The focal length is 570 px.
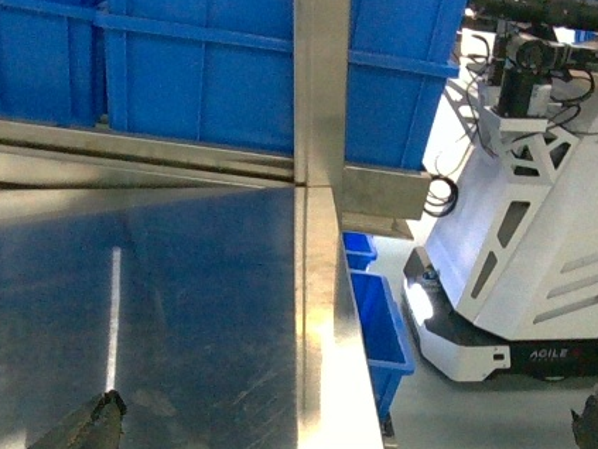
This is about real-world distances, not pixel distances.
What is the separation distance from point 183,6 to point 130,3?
0.065 metres

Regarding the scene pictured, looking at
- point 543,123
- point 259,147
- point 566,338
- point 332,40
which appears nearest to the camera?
point 332,40

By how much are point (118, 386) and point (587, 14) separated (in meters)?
1.080

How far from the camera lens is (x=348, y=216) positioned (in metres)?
0.834

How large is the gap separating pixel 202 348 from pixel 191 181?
362 millimetres

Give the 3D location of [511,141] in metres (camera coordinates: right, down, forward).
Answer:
(0.483, -0.186, 1.321)

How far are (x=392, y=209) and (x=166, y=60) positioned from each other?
370 mm

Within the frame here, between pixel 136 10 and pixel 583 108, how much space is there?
3.419 feet

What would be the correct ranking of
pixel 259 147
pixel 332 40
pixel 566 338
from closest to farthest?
pixel 332 40 → pixel 259 147 → pixel 566 338

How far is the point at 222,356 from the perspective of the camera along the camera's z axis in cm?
43.1

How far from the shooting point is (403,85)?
2.568ft

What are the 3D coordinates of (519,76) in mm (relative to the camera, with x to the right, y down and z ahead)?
(426, -284, 1133)

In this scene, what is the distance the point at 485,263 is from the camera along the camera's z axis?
148.2 centimetres

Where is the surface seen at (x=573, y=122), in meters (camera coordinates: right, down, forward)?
(0.640, -0.237, 1.357)

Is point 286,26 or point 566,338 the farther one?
point 566,338

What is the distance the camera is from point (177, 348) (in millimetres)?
440

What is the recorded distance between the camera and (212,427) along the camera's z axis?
1.187 ft

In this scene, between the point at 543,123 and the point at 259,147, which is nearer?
the point at 259,147

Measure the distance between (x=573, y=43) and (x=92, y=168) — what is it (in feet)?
3.081

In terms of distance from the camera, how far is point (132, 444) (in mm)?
347

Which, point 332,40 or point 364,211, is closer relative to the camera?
point 332,40

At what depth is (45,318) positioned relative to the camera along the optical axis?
474mm

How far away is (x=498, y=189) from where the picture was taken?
1438 mm
